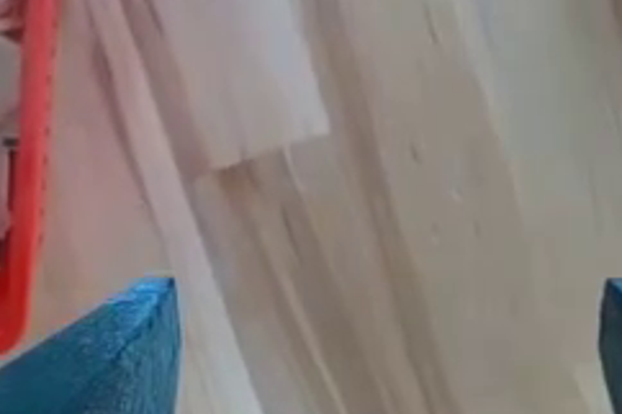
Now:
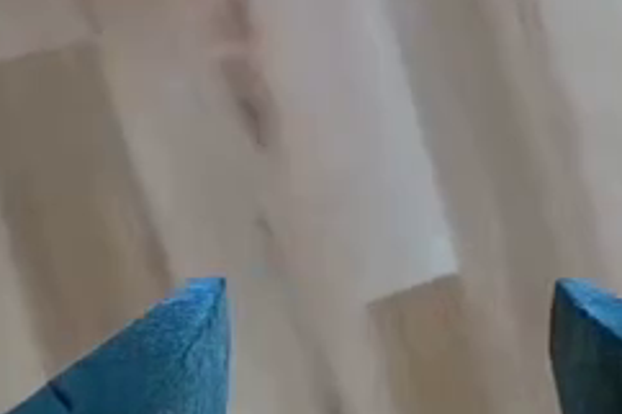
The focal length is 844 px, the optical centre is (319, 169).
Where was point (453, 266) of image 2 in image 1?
out of view
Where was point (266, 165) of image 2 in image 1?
out of view
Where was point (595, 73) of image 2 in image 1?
out of view
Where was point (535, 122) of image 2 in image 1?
out of view
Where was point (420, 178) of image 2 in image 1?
out of view
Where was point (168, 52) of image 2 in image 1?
out of view
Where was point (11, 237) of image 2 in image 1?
out of view
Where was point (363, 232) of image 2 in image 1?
out of view
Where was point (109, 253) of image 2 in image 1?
out of view
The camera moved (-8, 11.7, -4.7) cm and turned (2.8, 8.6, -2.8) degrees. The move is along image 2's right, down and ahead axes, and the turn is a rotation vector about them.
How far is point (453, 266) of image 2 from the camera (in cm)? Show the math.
Same point in image 1: out of view, so can't triangulate
Depth by eye: about 27.4 cm
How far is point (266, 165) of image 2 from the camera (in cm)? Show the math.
Same point in image 1: out of view, so can't triangulate
Depth by eye: about 26.1 cm
